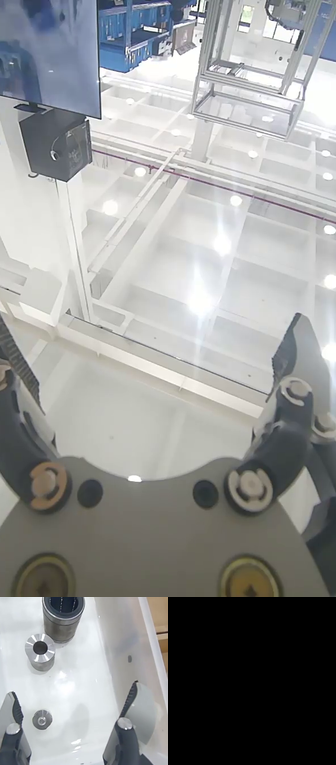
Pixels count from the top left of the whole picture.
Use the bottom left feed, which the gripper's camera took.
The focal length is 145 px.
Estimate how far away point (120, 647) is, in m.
0.21
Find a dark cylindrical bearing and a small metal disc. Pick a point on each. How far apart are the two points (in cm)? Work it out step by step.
Dark cylindrical bearing: pixel (64, 615), depth ≈ 16.7 cm
Small metal disc: pixel (41, 718), depth ≈ 17.6 cm
Difference in the image plane ≈ 12.6 cm
Depth difference = 17.6 - 16.7 = 0.9 cm
Distance = sqrt(difference in the image plane^2 + depth difference^2) = sqrt(12.6^2 + 0.9^2) = 12.6 cm
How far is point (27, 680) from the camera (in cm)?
22.2
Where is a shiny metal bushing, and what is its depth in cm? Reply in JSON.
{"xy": [40, 651], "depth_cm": 19.2}
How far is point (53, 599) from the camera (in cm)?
18.2
